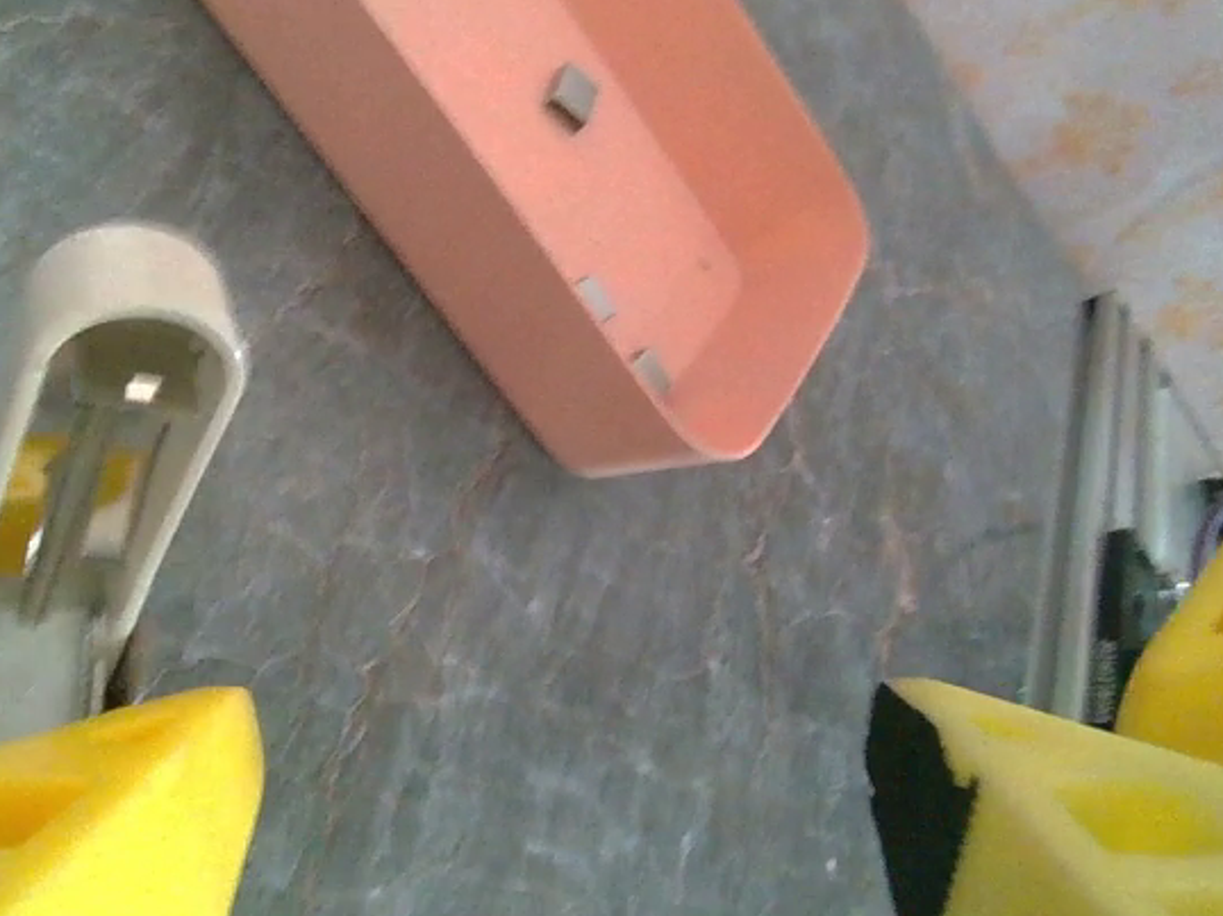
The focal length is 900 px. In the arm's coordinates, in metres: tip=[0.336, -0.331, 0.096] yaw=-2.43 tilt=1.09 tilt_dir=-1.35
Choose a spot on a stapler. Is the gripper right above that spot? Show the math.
Stapler: pixel (87, 442)
Going straight down, the gripper lands at: (245, 764)
Offset right in the image ≈ -0.045 m
Offset up in the image ≈ 0.031 m
Image right, in the arm's axes = (cos(yaw), sin(yaw)) = (cos(-2.43), sin(-2.43)) = (-0.757, -0.653)
Image up, in the arm's axes = (-sin(yaw), cos(yaw)) = (0.653, -0.757)
Move = offset right × image right + offset up × image up = -0.045 × (-0.757, -0.653) + 0.031 × (0.653, -0.757) = (0.054, 0.006) m
Goal = tip + move = (0.336, -0.331) + (0.054, 0.006) = (0.390, -0.325) m
Distance to move = √(0.054² + 0.006²) = 0.054 m
Lined up (within 0.02 m)? 0.054 ≥ 0.02, so no
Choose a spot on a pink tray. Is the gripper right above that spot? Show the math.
Pink tray: pixel (380, 167)
Going straight down, the gripper lands at: (245, 764)
Offset right in the image ≈ 0.004 m
Offset up in the image ≈ 0.114 m
Image right, in the arm's axes = (cos(yaw), sin(yaw)) = (cos(-2.43), sin(-2.43)) = (-0.757, -0.653)
Image up, in the arm's axes = (-sin(yaw), cos(yaw)) = (0.653, -0.757)
Move = offset right × image right + offset up × image up = 0.004 × (-0.757, -0.653) + 0.114 × (0.653, -0.757) = (0.071, -0.089) m
Goal = tip + move = (0.336, -0.331) + (0.071, -0.089) = (0.407, -0.420) m
Distance to move = √(0.071² + (-0.089)²) = 0.114 m
Lined up (within 0.02 m)? 0.114 ≥ 0.02, so no
